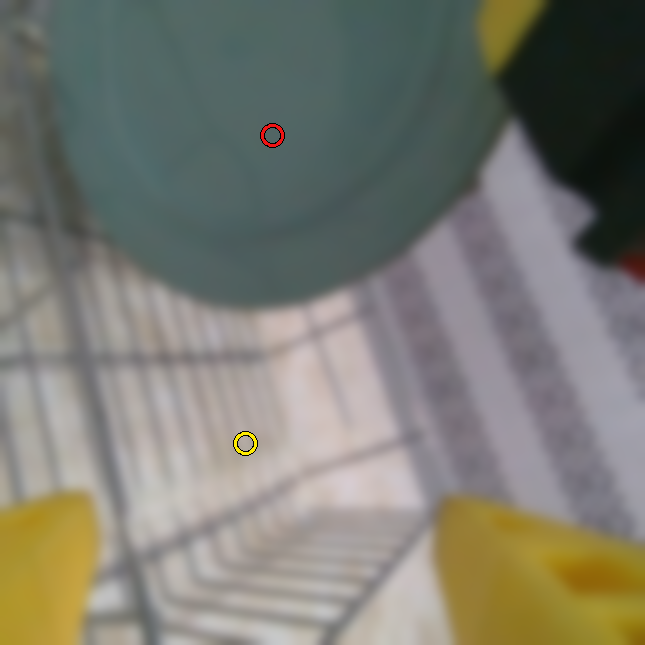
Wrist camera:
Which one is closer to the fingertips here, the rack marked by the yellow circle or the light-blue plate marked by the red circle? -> light-blue plate
